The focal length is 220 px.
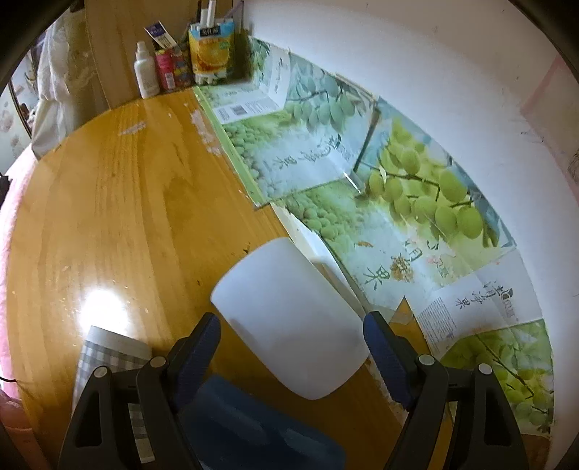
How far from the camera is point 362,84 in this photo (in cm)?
14.7

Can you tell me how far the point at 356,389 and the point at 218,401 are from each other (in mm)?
106

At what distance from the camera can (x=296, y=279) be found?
12.7 cm

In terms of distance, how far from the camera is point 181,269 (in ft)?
0.548

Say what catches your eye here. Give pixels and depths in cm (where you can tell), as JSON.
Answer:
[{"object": "plain white cup", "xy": [290, 318], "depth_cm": 11.8}, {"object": "wooden table", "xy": [109, 216], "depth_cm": 17.7}, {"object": "checked cup", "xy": [112, 350]}]

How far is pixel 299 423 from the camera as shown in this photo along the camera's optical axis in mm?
106

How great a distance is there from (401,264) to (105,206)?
0.322 meters

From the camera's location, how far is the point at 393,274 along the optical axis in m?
0.187

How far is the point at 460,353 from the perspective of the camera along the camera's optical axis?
0.513ft

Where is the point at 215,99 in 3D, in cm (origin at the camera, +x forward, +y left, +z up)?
(28.2, 12.7, 25.2)

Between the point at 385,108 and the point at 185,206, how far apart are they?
20.1 cm

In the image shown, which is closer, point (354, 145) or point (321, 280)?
point (321, 280)

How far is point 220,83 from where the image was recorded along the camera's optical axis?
0.310m

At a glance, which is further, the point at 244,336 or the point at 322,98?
the point at 322,98

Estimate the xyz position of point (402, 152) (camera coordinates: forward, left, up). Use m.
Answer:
(0.154, -0.090, 0.085)

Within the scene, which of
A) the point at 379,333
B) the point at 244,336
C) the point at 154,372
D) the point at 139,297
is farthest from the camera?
the point at 139,297

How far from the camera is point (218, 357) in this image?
144 mm

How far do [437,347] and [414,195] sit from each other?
5.54 inches
